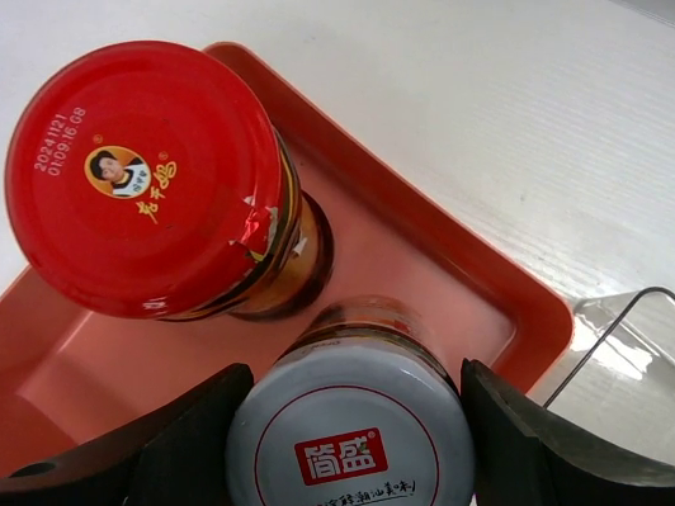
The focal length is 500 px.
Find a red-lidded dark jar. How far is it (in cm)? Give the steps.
Pixel: (159, 206)
Opposite edges: (166, 43), (171, 319)
Size in the image = sqrt((171 - 166)^2 + (319 - 43)^2) = 276 px
True size ≈ 6.5 cm
Distance = focal length * true size / size in the image = 500 * 6.5 / 276 = 11.8 cm
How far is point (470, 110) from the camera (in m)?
0.251
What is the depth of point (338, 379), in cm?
11.2
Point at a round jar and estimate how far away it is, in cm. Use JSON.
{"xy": [350, 453], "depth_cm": 11.4}
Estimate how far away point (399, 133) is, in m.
0.252
